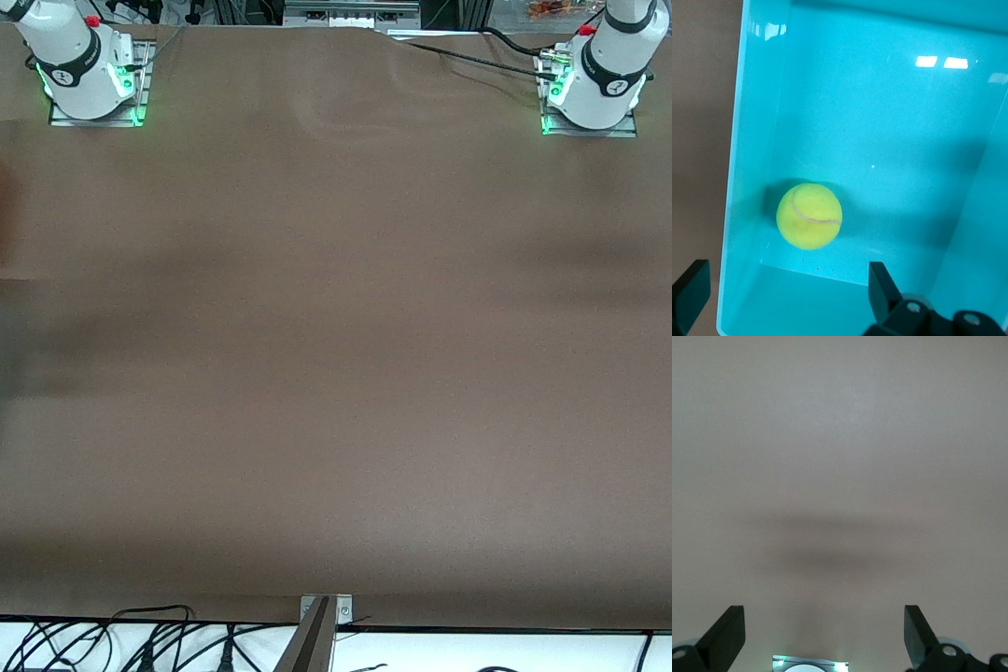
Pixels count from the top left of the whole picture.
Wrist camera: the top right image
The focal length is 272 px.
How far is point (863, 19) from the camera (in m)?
0.25
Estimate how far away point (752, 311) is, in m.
0.27
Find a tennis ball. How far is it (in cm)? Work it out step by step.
Position in the image: (809, 216)
Endpoints: (776, 216), (842, 216)
Apparent size = 842 - 776 = 66 px
Physical size ≈ 6.4 cm
Depth = focal length × physical size / apparent size = 272 × 6.4 / 66 = 26.4 cm
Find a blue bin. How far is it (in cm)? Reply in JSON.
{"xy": [741, 211], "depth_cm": 23.4}
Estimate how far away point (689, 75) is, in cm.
27.3
